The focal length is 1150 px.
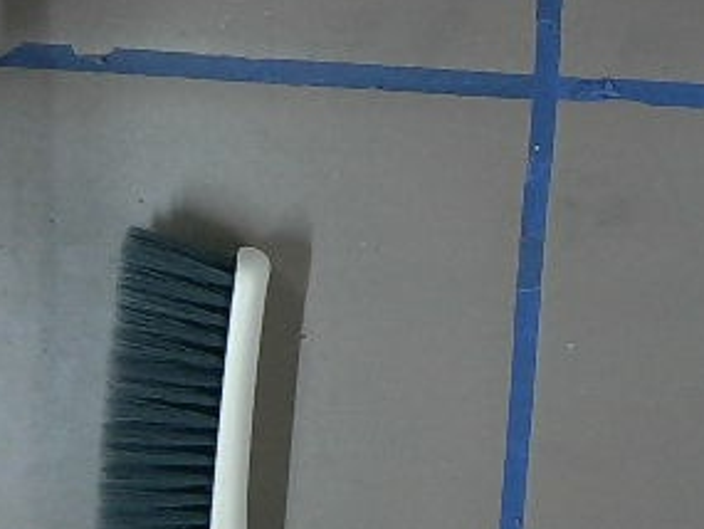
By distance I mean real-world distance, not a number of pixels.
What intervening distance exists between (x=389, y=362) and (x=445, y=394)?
0.03 meters

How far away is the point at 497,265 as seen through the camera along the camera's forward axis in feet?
1.55

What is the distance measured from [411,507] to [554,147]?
16.6cm

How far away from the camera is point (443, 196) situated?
47.0 centimetres

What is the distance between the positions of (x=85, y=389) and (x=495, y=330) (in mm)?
173

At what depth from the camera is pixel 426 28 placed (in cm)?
45.7

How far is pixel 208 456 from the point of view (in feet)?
1.63

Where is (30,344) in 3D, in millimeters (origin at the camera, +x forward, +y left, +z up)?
(495, 132, -33)

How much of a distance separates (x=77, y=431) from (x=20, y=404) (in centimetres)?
2.6

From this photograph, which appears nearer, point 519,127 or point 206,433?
point 519,127

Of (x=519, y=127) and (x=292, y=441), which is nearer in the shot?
(x=519, y=127)

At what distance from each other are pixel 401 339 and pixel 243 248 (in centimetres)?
7.6

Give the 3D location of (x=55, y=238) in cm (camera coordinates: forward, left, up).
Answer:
(48.6, 12.1, 1.1)

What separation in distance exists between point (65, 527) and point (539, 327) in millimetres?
219

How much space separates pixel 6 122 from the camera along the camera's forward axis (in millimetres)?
478

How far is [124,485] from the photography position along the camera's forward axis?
1.652ft

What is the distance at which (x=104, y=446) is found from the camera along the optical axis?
0.50 metres

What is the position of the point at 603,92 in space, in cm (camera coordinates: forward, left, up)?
(45.6, -10.2, 7.0)

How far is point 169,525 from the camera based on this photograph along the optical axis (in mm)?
504

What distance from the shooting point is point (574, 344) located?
47.7 cm
